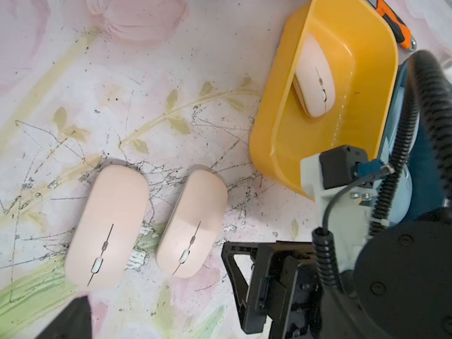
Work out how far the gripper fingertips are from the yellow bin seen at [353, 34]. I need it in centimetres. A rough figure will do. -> 43 centimeters
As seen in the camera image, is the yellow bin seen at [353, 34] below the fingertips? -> no
